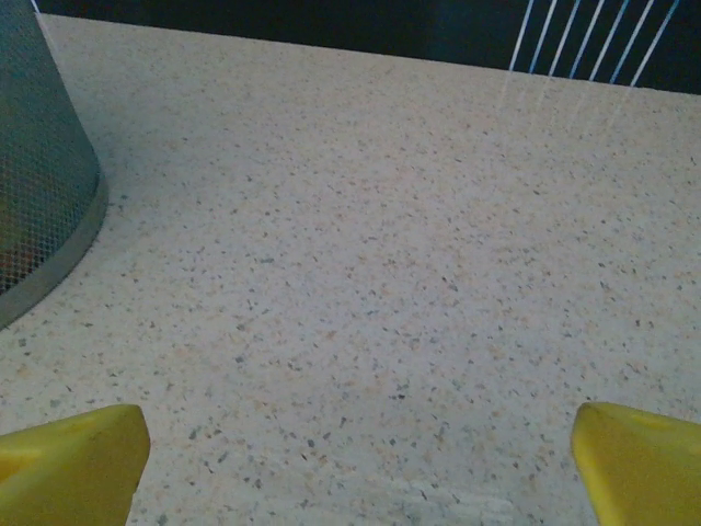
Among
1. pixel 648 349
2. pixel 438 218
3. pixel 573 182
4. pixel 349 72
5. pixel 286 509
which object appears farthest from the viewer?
pixel 349 72

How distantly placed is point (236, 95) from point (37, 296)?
0.22 meters

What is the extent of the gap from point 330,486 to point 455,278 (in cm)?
12.2

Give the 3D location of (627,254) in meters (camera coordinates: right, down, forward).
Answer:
(0.161, -0.007, 0.249)

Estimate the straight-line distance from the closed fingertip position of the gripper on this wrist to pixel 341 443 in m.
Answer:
0.09

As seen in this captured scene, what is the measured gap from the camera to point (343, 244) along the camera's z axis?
24.5cm

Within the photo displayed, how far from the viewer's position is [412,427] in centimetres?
17.8

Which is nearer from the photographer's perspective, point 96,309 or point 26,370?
point 26,370

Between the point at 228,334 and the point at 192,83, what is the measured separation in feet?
0.86

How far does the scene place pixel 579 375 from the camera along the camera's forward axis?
7.73 inches

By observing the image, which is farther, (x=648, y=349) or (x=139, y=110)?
(x=139, y=110)

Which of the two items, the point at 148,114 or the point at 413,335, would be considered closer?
the point at 413,335

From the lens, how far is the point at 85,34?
426mm

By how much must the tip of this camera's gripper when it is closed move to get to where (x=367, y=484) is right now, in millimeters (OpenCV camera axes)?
(4, 48, 70)

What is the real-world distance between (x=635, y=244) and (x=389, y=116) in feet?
0.64

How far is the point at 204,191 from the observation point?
0.894ft

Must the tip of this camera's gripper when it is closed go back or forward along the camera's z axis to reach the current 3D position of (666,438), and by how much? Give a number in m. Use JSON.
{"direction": "back", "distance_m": 0.021}

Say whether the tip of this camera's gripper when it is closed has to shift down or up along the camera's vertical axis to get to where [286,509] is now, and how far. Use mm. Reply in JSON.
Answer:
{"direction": "down", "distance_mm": 54}

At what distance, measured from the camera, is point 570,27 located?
37.0cm

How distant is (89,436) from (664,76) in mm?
490

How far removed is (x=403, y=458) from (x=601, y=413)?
0.10 m

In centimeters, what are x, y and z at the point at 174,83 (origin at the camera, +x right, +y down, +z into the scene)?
(-15.2, -15.7, 36.4)

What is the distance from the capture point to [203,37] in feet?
1.41

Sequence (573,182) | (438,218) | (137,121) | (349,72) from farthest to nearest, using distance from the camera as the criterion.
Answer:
(349,72), (137,121), (573,182), (438,218)

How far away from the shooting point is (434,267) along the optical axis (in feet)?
0.78

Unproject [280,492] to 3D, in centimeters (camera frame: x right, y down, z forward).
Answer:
(-2.7, 8.5, 16.0)

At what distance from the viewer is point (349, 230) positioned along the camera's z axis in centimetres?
25.3
